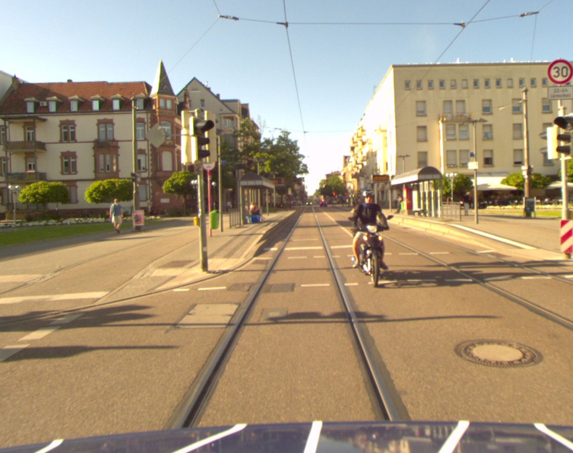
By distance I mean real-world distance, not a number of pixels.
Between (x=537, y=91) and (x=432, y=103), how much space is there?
13.6 m

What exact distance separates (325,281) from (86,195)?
2193 inches

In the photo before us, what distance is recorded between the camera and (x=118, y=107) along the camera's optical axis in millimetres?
57144

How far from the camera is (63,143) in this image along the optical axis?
5753cm

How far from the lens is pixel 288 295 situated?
7698 mm

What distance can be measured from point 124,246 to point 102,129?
4571 cm

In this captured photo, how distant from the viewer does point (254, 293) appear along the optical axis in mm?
8113

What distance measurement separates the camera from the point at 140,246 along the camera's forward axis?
658 inches

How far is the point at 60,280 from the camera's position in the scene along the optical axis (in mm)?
10448

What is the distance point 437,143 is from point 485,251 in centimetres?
4532

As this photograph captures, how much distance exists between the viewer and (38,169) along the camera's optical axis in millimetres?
56530

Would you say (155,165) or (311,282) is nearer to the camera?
(311,282)

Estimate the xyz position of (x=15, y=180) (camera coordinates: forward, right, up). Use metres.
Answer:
(56.06, -33.11, 5.79)

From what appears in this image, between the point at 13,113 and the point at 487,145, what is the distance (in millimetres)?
60733

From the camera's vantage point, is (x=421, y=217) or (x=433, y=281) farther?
(x=421, y=217)

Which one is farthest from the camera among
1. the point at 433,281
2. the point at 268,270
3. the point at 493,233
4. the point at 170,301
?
the point at 493,233

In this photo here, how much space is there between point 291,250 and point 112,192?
40.0m

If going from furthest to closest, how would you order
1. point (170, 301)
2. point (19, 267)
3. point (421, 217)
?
point (421, 217), point (19, 267), point (170, 301)

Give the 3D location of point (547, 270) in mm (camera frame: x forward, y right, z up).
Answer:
(9043, 5704, -957)

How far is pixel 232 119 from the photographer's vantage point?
73641 mm

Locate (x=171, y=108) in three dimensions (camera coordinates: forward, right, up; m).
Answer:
(56.94, -14.70, 15.41)

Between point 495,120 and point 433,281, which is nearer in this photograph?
point 433,281

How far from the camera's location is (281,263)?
11.7 m
